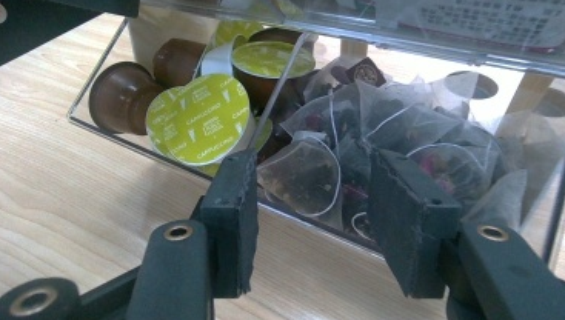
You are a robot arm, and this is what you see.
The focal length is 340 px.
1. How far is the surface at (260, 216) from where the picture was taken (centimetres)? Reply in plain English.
From the viewpoint of this photo, the surface at (260, 216) is 24.1 cm away.
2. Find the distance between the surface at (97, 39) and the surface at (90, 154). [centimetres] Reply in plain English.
As the crow flies, the surface at (97, 39) to the surface at (90, 154) is 24.9 cm.
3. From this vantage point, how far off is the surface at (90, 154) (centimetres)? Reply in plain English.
The z-distance from the camera to the surface at (90, 154) is 30.1 cm.
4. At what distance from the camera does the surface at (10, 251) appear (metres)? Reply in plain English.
From where the picture was taken, the surface at (10, 251) is about 0.238 m away.
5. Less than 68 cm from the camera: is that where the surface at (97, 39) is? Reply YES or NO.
YES.
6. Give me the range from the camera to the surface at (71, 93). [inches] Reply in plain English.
Looking through the camera, the surface at (71, 93) is about 14.8 in away.
